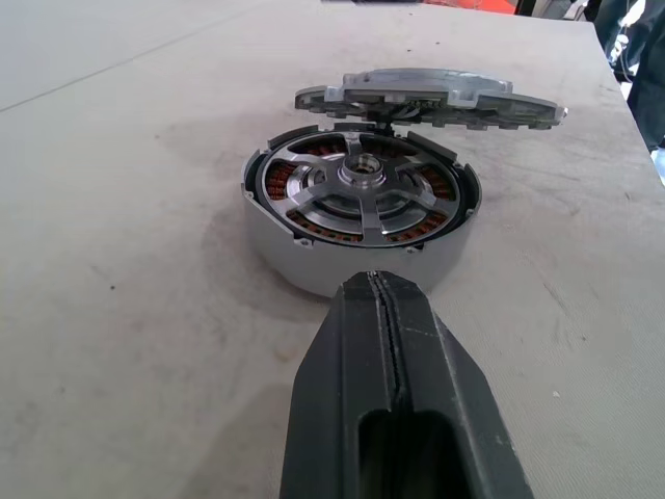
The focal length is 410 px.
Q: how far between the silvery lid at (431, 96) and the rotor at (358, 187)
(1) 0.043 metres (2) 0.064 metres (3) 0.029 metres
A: (1)
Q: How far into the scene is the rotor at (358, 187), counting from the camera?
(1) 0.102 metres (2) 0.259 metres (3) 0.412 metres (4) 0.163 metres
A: (4)
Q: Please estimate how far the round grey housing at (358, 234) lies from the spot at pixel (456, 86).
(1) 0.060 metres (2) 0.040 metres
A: (1)
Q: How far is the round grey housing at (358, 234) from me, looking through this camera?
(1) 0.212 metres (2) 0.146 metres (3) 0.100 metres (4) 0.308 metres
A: (2)
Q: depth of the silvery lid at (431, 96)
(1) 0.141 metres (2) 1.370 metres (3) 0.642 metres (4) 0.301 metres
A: (1)
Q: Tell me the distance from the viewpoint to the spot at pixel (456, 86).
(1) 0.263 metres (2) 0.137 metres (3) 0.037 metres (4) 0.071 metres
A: (2)
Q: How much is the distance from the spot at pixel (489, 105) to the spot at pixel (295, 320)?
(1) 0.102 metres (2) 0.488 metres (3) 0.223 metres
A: (1)
